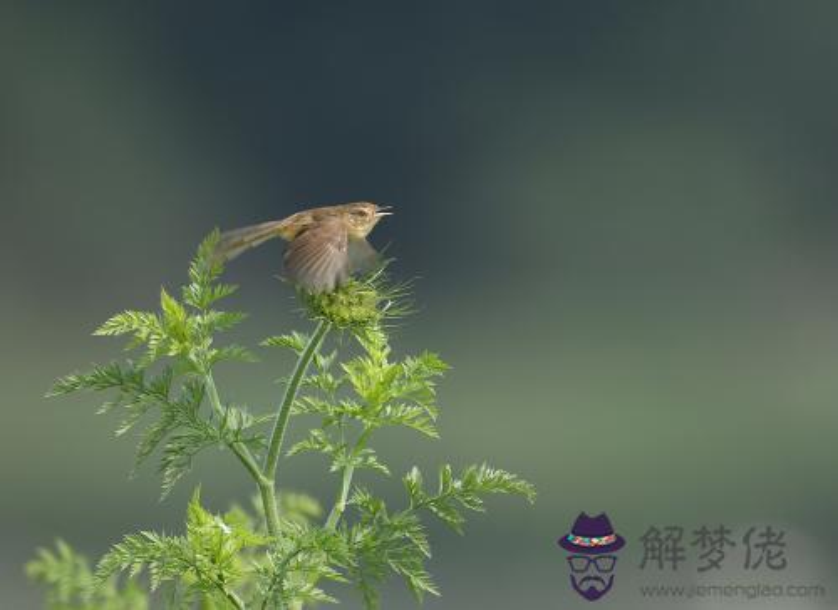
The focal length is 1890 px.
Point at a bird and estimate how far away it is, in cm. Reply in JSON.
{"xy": [315, 243], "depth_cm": 129.7}
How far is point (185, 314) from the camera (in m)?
1.204
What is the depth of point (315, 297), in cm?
125.2
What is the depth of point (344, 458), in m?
1.232
